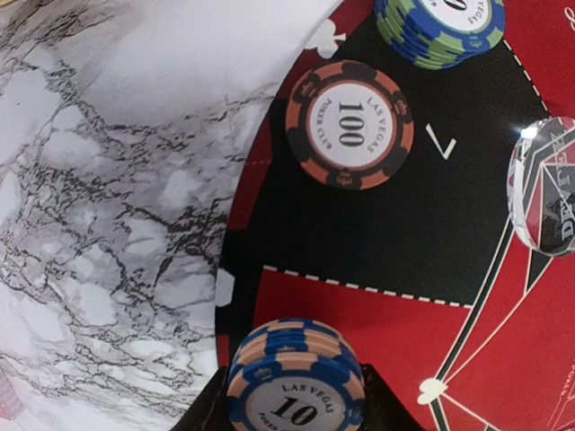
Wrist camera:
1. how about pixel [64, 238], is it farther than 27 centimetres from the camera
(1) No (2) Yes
(1)
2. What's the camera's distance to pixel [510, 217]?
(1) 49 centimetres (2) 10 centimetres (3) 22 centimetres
(2)
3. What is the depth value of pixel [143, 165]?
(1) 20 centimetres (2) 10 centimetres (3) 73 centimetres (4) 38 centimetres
(2)
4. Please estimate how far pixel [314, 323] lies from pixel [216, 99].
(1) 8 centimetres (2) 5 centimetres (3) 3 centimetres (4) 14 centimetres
(1)
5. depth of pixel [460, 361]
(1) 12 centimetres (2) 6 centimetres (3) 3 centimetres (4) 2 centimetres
(1)
